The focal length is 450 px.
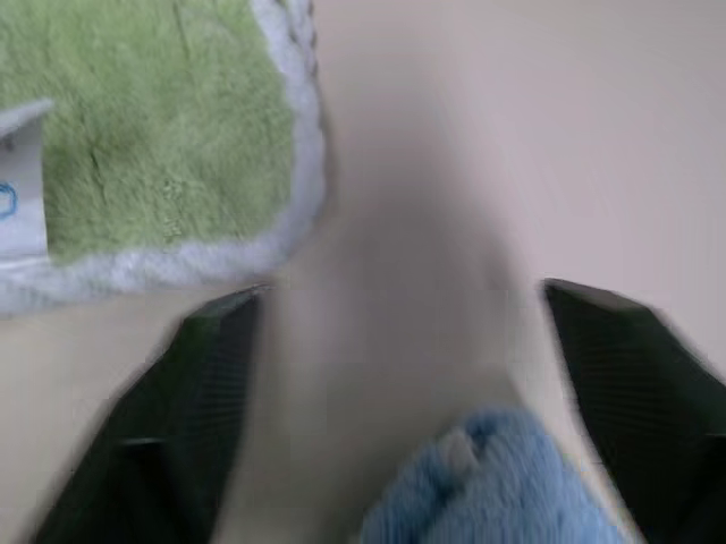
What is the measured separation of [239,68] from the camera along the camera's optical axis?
10.5 cm

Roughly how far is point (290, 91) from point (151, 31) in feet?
0.11

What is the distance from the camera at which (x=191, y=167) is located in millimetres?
96

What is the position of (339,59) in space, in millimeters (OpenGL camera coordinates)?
(-5, 59, -124)

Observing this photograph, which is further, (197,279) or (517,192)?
(517,192)

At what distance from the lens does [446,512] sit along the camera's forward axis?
3.24 inches

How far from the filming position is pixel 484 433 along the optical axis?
91 mm

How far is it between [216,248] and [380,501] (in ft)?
0.21

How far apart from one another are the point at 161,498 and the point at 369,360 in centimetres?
5.9

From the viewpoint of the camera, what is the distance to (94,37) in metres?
0.10

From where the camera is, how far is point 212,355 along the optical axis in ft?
0.23

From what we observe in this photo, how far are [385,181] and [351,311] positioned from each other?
3.8 centimetres

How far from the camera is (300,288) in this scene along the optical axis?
0.350 feet

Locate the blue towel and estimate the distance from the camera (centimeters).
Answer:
(487, 483), 8.1 centimeters

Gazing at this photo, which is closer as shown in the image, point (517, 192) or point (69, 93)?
point (69, 93)

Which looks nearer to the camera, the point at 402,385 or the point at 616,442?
the point at 616,442

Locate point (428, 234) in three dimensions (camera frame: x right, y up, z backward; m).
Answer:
(0.020, 0.011, -0.127)

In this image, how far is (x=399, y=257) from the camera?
0.12 m
